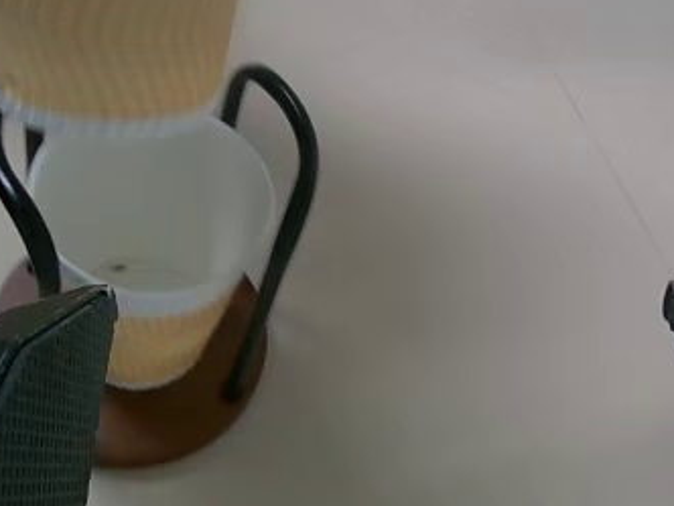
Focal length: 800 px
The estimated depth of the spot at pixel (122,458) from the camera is 27.9 centimetres.
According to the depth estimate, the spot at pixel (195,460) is 29.3 centimetres from the camera.
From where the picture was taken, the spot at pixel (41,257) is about 19.6 centimetres away.
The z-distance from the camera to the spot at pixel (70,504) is 8.5 centimetres.
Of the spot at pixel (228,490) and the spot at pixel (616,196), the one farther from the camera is the spot at pixel (616,196).
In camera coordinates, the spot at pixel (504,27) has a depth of 49.0 centimetres.
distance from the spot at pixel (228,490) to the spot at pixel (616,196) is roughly 26.4 centimetres
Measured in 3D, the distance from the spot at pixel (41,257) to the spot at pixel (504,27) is 36.9 centimetres.
